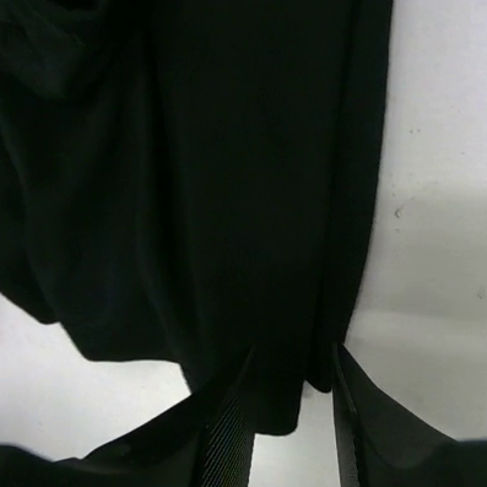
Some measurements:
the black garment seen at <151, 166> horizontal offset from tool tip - left by 2 in
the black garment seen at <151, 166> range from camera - 6 in
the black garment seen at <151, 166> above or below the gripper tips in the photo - above
